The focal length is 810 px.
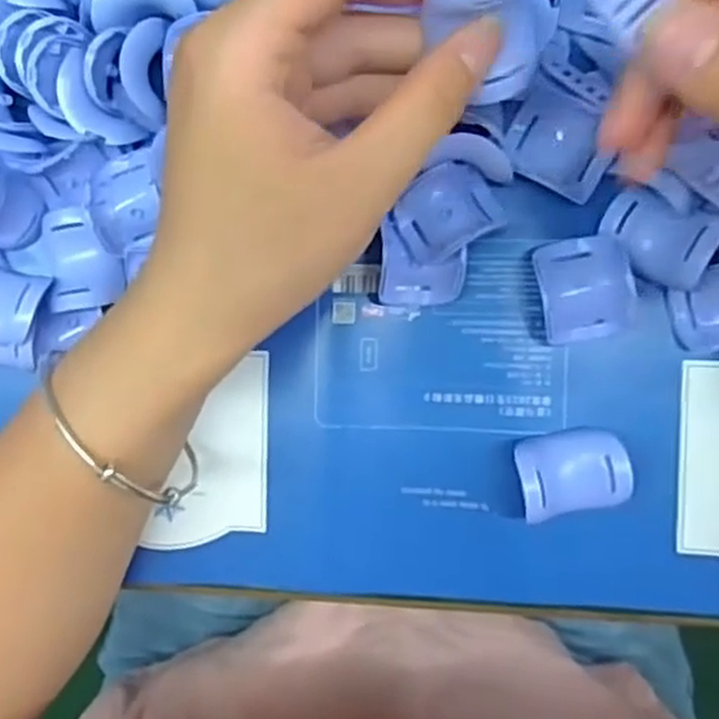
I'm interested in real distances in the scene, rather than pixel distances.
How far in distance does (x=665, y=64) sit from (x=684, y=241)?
0.343 ft

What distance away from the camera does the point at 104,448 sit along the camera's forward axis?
0.236 m

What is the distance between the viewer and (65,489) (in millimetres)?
240

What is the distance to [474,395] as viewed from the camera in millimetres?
313

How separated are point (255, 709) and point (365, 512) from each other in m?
0.111

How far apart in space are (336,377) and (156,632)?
22.6 cm

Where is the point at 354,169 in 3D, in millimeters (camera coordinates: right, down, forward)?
(-2, -49, 208)

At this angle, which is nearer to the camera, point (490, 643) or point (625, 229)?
point (625, 229)

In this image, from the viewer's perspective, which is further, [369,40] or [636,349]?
[636,349]

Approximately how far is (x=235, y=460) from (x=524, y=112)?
0.168m

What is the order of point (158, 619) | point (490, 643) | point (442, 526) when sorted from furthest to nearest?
point (158, 619)
point (490, 643)
point (442, 526)

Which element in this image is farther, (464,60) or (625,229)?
(625,229)

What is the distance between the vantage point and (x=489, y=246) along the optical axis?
307mm

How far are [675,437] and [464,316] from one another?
87mm

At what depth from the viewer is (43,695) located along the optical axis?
11.10 inches

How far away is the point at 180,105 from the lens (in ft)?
0.673

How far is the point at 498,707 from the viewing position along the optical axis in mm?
380

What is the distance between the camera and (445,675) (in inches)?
14.91

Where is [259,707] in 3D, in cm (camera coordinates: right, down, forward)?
(-4.7, 15.6, 36.7)

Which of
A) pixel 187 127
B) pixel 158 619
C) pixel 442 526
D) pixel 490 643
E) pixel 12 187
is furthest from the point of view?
pixel 158 619

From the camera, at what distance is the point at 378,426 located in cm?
31.7

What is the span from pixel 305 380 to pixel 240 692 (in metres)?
0.163

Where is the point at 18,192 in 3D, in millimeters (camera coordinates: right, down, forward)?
(-131, -64, 291)
